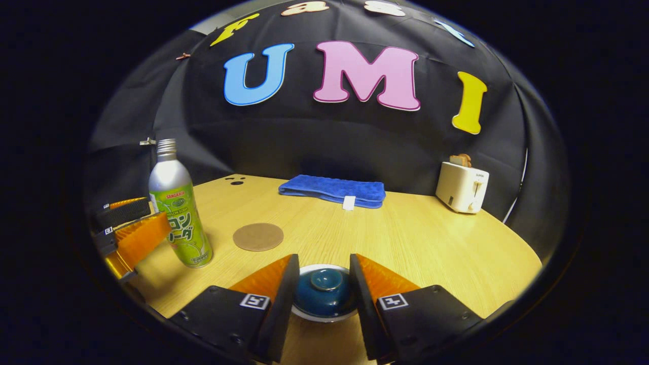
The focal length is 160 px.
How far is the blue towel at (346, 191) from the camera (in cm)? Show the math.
True size ≈ 37.2 cm
Edge pixels: (280, 185), (385, 196)
Size in the image = sqrt((385 - 280)^2 + (196 - 185)^2) = 106 px
Distance = focal length * true size / size in the image = 160 * 37.2 / 106 = 56.2 cm
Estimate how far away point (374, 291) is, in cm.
7.8
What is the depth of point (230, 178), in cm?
73.4
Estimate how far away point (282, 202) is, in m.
0.487
